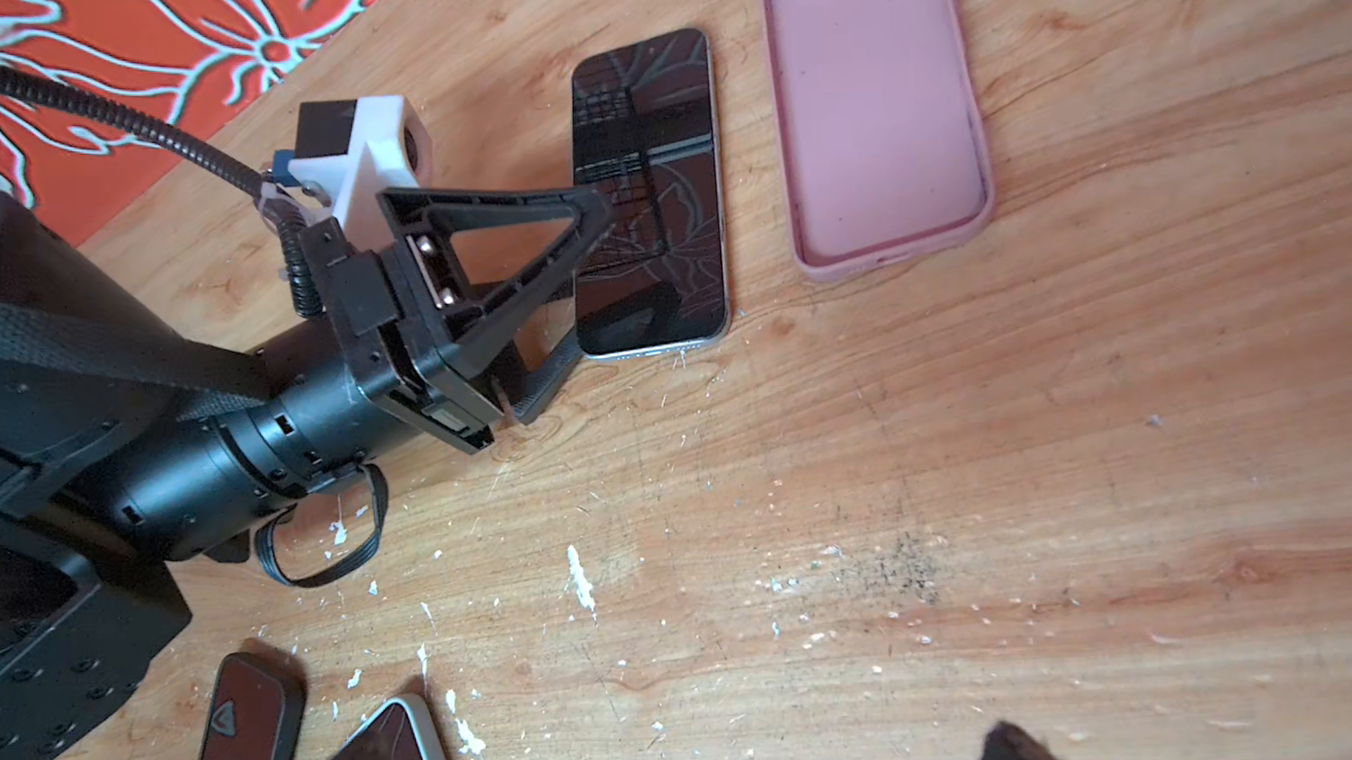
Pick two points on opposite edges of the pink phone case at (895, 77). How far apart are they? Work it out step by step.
True size ≈ 7.5 cm
Edge pixels: (775, 102), (965, 64)
Apparent size = √((965 − 775)² + (102 − 64)²) = 194 px
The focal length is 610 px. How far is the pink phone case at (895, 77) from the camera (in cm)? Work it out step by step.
Distance from the camera = focal length × true size / apparent size = 610 × 7.5 / 194 = 23.6 cm
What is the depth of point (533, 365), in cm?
30.2
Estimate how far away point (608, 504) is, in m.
0.269
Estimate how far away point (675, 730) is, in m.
0.236
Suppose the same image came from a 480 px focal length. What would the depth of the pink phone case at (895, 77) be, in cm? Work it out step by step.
Distance from the camera = focal length × true size / apparent size = 480 × 7.5 / 194 = 18.6 cm
